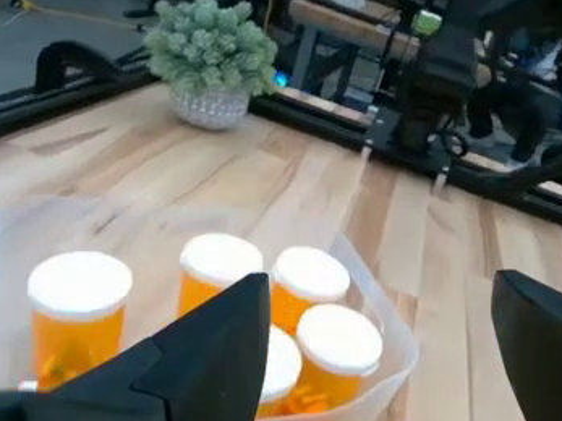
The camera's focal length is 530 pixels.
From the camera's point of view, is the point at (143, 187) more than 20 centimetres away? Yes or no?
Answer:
Yes.
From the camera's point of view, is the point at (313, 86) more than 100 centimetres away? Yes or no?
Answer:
Yes.
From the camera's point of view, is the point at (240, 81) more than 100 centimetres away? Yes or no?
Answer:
No.
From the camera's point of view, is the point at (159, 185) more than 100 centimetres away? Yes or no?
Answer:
No.
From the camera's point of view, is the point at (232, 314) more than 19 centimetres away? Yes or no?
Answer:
No.
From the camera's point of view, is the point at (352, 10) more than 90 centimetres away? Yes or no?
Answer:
Yes.
